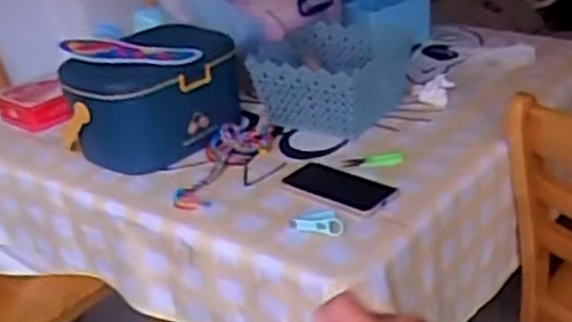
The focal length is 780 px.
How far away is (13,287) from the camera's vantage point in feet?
5.518

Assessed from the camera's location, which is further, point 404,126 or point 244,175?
point 404,126

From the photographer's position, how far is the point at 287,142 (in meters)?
1.364

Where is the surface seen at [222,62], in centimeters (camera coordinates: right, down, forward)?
(-10.7, -16.8, 134.3)

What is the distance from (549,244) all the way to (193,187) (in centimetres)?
67.5

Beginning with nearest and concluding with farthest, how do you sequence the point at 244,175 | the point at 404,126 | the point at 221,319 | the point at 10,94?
the point at 221,319, the point at 244,175, the point at 404,126, the point at 10,94

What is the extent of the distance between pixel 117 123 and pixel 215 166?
168 millimetres

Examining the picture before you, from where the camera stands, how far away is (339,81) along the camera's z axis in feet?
4.164

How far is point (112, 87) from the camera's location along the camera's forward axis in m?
1.215

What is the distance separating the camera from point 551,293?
1.455 metres

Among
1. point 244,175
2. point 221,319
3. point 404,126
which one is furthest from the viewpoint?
point 404,126

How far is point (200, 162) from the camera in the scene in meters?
1.305

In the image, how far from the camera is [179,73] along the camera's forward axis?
124.4cm

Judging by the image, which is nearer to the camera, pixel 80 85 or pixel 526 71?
pixel 80 85

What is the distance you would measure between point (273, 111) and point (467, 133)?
340 mm

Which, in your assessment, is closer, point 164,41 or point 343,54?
point 164,41

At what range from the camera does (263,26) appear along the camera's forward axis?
4.801ft

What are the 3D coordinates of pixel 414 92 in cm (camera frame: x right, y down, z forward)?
(24.3, -13.0, 145.8)

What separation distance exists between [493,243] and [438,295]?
0.230 meters

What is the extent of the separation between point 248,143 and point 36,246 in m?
0.427

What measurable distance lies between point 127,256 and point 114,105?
231mm

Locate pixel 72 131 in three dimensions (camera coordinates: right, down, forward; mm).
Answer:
(-342, -47, 1283)

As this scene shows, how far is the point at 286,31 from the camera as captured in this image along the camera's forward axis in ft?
4.776
